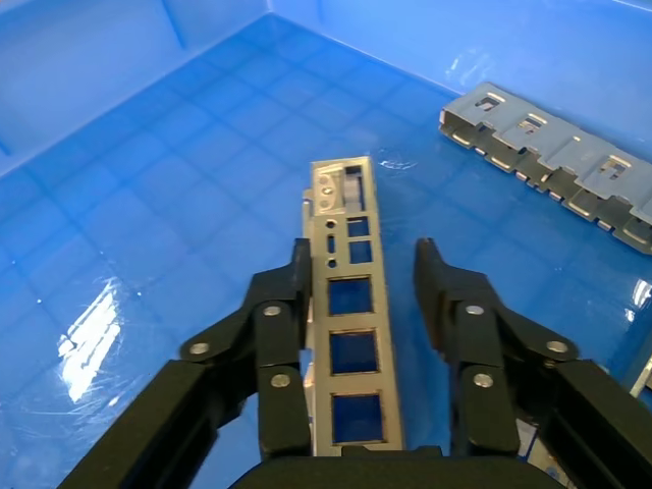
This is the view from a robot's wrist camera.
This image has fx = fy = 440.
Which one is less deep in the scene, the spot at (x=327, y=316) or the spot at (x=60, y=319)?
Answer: The spot at (x=327, y=316).
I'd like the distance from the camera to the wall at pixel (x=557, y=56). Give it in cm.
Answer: About 18.9 cm.
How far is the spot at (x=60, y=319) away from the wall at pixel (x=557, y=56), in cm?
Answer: About 24.2 cm.
